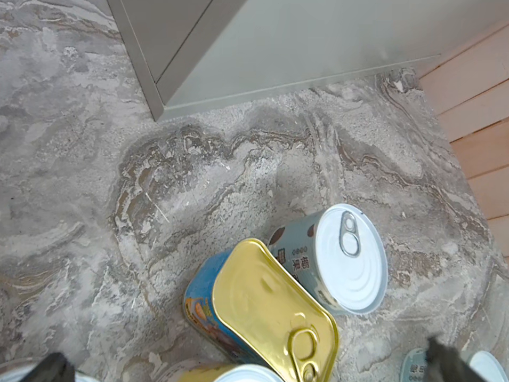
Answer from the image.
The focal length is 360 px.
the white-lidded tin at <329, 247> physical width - 82 mm
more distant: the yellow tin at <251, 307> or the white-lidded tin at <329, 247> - The white-lidded tin
